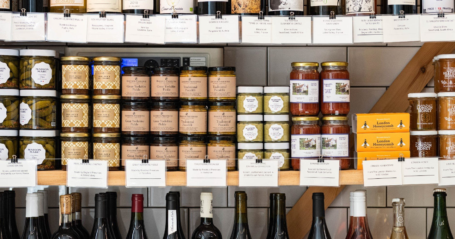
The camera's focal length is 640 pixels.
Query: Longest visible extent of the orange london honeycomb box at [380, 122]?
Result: around 0.5 feet
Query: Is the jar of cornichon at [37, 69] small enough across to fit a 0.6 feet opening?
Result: yes
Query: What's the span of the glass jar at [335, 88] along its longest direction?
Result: around 0.4 feet
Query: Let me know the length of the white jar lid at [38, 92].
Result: around 0.3 feet
